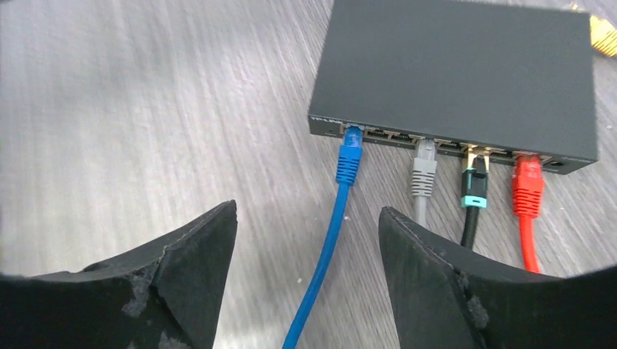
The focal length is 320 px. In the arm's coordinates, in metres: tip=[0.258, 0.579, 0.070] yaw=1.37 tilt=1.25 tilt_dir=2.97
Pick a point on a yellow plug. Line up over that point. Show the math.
Yellow plug: at (600, 28)
Spot straight below the gripper: (310, 230)
Gap right in the picture ≈ 0.192 m
Gap up in the picture ≈ 0.128 m
Picture right, in the arm's axes = (cos(yaw), sin(yaw)) = (cos(1.37), sin(1.37)) = (0.199, 0.980)
Picture up, in the arm's axes = (-sin(yaw), cos(yaw)) = (-0.980, 0.199)
Move = gap right · picture right + gap up · picture up = 0.192 · (0.199, 0.980) + 0.128 · (-0.980, 0.199) = (-0.087, 0.214) m
Target = tip + move = (0.258, 0.579) + (-0.087, 0.214) = (0.171, 0.793) m
Distance to move = √((-0.087)² + 0.214²) = 0.231 m
Lined up before the move (within 0.02 m)? 0.231 ≥ 0.02, so no
